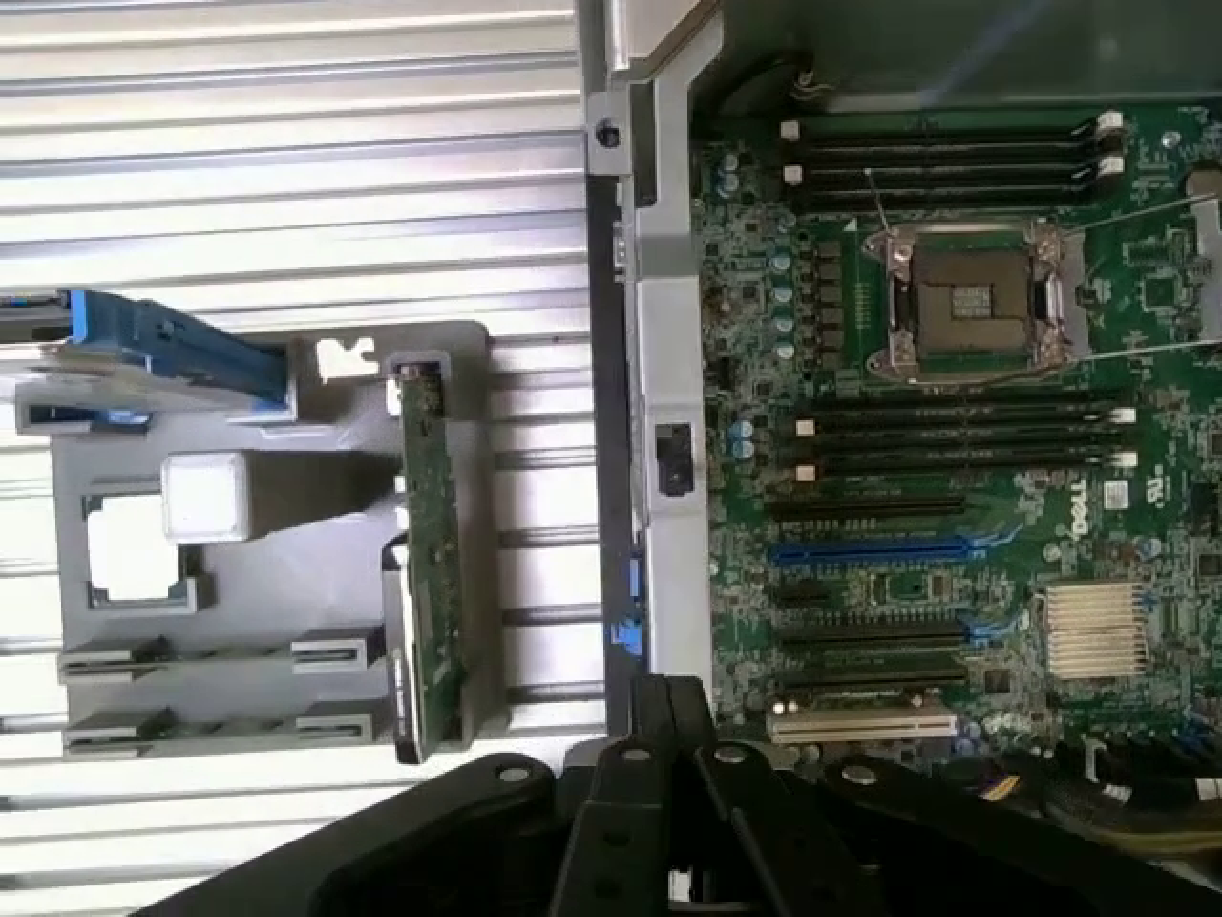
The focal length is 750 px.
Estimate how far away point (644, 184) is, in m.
0.22
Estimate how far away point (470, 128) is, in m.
0.37
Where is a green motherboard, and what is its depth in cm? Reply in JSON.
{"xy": [961, 323], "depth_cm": 35.3}
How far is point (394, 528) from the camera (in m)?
0.37
